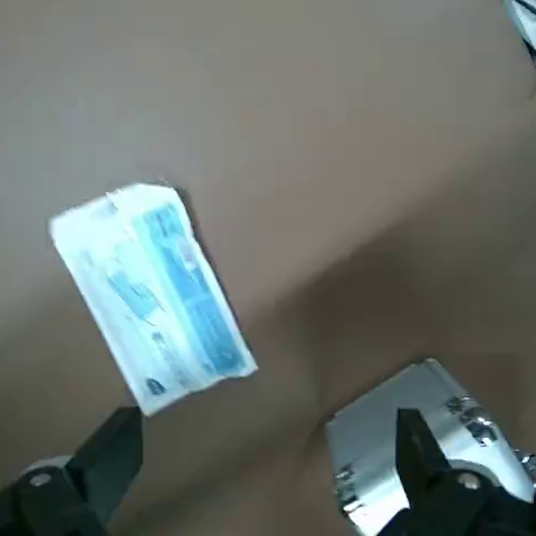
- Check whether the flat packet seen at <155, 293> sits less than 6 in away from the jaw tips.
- No.
